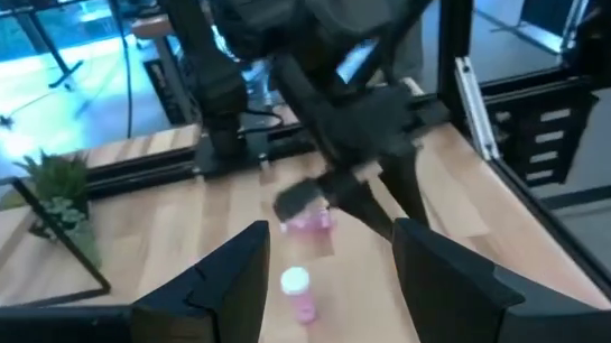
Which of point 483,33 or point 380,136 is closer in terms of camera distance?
point 380,136

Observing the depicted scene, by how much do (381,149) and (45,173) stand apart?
1.525 ft

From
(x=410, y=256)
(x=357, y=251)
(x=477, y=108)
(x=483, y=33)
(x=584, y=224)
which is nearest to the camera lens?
(x=410, y=256)

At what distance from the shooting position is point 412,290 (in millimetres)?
92

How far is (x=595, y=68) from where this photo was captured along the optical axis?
580mm

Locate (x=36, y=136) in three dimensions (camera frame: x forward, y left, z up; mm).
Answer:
(2822, 2149, 282)

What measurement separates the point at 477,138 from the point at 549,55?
8.571 feet

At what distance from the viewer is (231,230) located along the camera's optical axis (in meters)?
0.48

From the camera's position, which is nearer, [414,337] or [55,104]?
[414,337]

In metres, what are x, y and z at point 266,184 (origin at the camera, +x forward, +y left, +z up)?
(0.552, 0.060, -0.020)

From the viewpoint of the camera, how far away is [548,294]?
0.06 meters

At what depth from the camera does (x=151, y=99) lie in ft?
9.68

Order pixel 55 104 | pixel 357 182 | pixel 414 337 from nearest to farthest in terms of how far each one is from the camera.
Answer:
1. pixel 357 182
2. pixel 414 337
3. pixel 55 104

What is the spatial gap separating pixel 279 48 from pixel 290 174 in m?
0.26

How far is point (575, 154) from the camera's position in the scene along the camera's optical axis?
0.65m

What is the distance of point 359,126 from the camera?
11.01 inches

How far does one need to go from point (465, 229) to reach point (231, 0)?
13.71 inches

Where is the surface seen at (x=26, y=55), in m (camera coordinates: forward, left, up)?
(3.850, 3.045, 1.265)

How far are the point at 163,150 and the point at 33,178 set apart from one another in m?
0.22

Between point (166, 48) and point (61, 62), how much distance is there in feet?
9.71

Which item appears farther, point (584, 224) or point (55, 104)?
point (55, 104)

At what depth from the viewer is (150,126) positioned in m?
2.55

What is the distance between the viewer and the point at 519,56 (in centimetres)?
262.0
